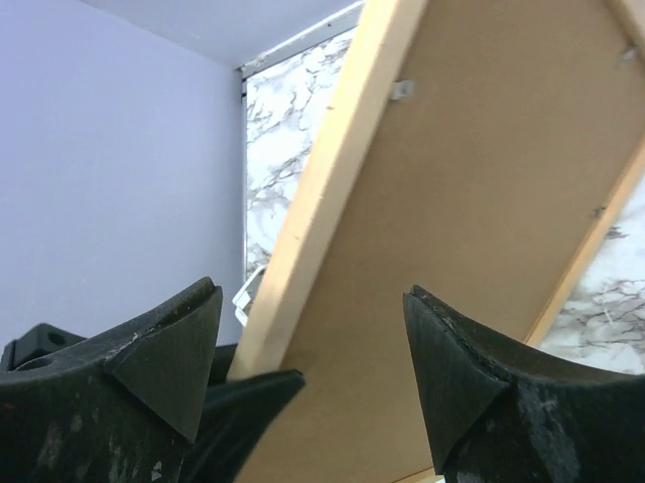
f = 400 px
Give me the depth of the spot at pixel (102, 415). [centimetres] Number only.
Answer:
8
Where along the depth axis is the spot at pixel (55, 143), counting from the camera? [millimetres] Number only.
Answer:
544
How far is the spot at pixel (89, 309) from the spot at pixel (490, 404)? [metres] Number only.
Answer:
0.62
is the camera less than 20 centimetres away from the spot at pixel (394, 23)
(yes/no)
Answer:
Yes
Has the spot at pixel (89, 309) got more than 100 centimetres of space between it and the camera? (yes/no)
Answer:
No
